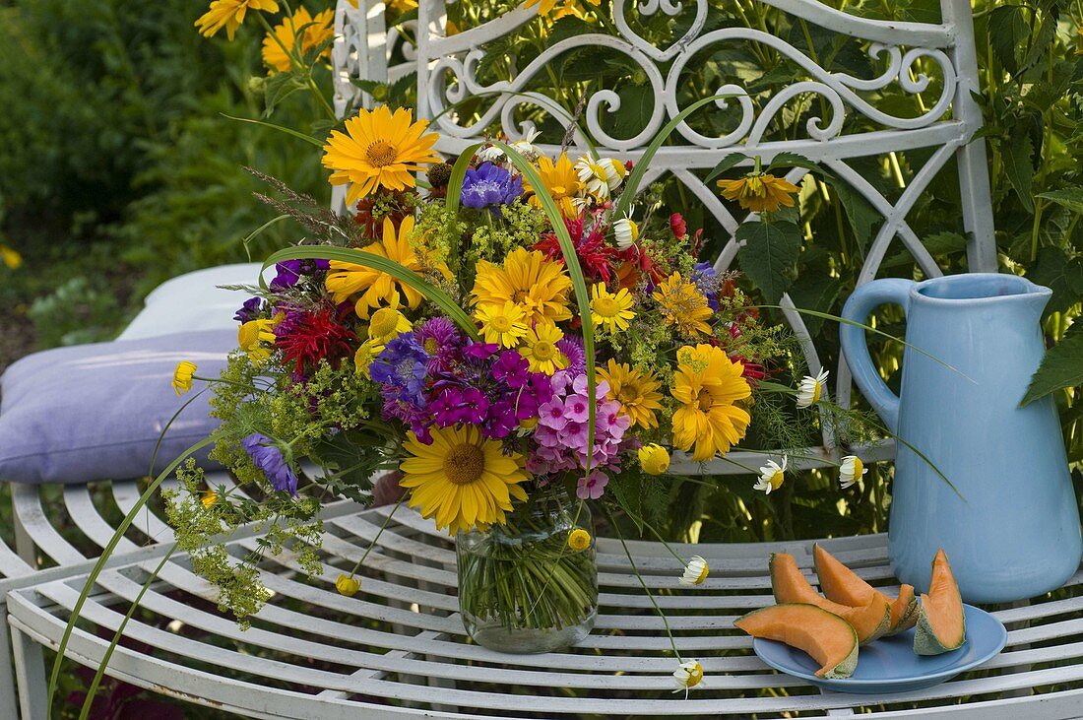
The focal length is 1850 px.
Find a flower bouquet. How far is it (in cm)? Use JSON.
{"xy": [476, 370], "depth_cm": 114.6}
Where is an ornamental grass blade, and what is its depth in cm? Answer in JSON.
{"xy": [571, 271], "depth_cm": 110.2}
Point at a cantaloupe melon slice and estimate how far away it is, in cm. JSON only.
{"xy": [808, 634], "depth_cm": 121.5}
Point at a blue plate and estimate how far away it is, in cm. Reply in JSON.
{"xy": [895, 659], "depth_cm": 121.2}
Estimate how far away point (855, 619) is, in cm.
122.4
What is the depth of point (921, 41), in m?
1.34
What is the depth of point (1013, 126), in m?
1.35
